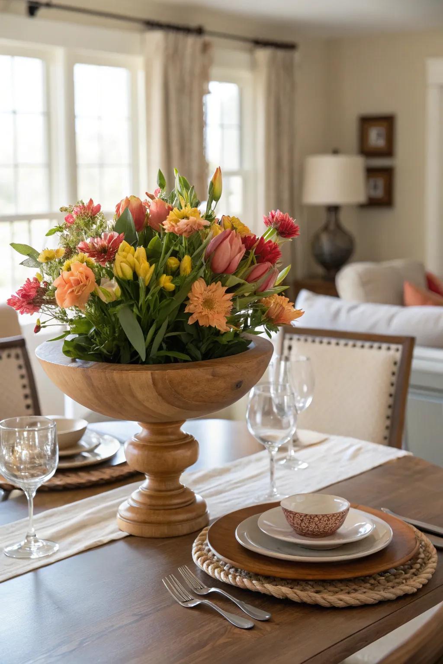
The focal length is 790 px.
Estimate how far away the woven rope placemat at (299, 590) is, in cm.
110.2
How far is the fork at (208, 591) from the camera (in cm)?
109.9
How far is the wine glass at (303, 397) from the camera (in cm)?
177.3
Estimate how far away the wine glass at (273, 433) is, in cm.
148.9
